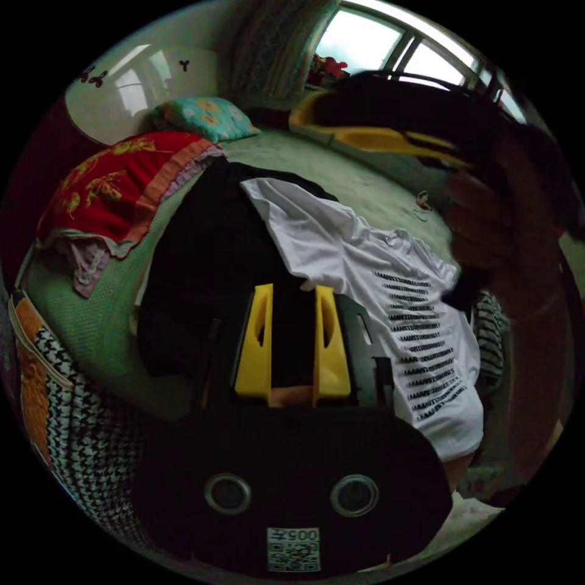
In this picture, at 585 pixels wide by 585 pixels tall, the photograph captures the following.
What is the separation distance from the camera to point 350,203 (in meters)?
0.531

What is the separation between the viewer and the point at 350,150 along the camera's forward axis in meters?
1.109

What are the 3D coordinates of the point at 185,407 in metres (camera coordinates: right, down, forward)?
(-0.156, 0.159, 0.185)

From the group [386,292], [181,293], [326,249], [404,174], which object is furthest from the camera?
[404,174]

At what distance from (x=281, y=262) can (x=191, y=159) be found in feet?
1.599

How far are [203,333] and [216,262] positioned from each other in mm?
84

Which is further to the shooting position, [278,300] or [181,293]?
[278,300]

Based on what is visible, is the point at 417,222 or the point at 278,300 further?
the point at 417,222

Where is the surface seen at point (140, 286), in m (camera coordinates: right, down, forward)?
(-0.254, -0.018, 0.215)

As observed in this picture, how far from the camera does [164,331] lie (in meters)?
0.145

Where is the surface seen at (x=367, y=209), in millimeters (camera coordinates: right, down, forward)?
(277, -330, 566)

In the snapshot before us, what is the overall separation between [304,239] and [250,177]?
14.6 centimetres

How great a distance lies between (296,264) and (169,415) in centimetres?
30.3

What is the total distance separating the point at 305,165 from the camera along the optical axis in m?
0.634

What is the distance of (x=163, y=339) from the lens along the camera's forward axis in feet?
0.465

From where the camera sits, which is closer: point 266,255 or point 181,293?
point 181,293

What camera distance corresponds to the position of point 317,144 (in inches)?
39.68

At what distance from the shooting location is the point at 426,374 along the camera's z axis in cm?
29.2

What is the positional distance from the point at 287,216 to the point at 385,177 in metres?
1.437

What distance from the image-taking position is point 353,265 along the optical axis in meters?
0.346

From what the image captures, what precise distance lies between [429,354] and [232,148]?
101.9 centimetres

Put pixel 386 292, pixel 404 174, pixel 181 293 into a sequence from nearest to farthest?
pixel 181 293
pixel 386 292
pixel 404 174

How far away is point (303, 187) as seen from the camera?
309mm
